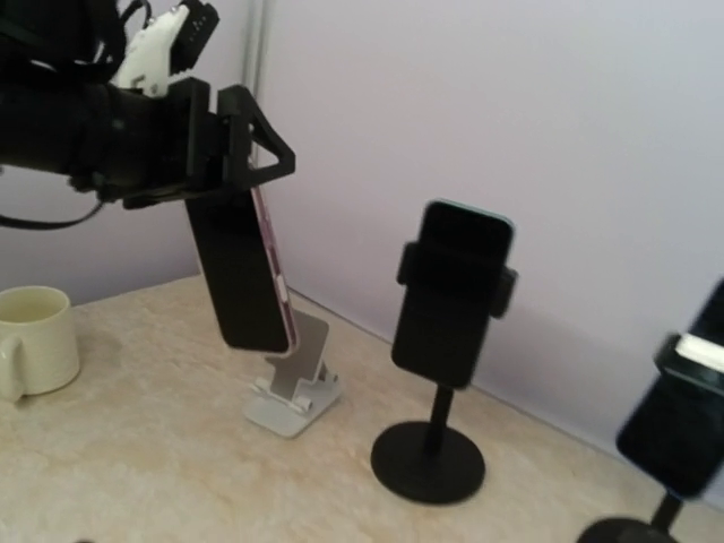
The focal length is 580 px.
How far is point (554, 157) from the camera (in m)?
0.608
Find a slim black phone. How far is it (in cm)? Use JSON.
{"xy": [438, 342], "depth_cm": 45.3}
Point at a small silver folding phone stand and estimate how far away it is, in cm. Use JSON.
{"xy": [302, 389], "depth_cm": 57.8}
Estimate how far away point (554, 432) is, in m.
0.628
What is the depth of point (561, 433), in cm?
63.7
